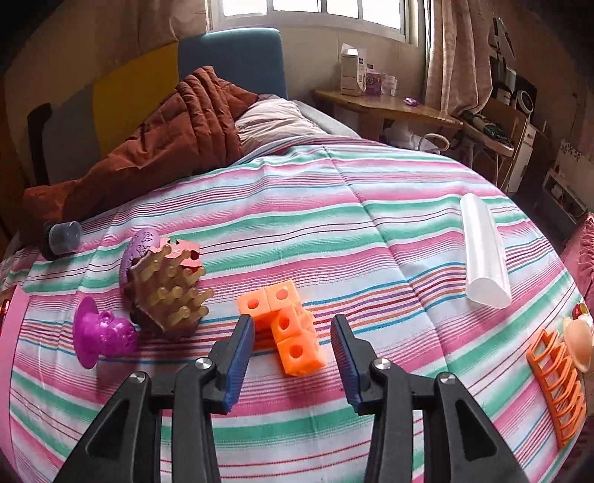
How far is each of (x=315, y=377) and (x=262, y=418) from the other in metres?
0.041

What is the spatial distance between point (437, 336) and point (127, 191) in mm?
409

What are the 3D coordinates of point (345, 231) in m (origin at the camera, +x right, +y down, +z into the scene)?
(0.051, -0.027, 0.212)

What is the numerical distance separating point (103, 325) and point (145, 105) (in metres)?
0.830

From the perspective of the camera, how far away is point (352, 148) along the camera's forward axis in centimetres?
34.5

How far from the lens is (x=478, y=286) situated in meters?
0.140

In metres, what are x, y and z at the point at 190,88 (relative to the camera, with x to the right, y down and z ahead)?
(-0.205, -0.342, 0.329)

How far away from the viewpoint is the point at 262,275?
18.2cm

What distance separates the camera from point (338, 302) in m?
0.162

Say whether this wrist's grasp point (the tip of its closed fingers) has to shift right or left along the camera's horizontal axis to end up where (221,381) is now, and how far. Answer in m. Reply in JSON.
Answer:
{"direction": "left", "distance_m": 0.026}

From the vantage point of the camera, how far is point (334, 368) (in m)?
0.128

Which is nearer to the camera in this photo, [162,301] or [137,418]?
[137,418]

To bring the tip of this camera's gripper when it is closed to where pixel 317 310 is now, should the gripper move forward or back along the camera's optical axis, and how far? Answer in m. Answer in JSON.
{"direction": "forward", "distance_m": 0.030}

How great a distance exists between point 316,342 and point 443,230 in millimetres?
188

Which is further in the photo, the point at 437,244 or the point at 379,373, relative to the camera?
the point at 437,244

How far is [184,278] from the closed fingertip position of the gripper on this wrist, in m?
0.076

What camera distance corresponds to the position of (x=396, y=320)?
0.482 feet

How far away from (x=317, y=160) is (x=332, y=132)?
196 mm

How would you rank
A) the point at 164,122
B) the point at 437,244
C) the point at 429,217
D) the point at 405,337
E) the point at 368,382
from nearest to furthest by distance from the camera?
the point at 368,382
the point at 405,337
the point at 437,244
the point at 429,217
the point at 164,122

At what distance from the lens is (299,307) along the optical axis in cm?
13.7

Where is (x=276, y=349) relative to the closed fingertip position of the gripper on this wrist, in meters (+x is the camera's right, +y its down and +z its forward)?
(-0.012, 0.023, 0.011)

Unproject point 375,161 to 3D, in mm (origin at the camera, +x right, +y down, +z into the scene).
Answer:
(133, -156, 320)

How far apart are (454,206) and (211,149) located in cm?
36.5

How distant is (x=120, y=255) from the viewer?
0.199 metres

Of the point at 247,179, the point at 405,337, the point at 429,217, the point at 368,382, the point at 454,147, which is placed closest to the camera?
the point at 368,382

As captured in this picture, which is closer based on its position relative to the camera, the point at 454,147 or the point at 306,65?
the point at 306,65

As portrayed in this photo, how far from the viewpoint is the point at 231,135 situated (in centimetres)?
34.0
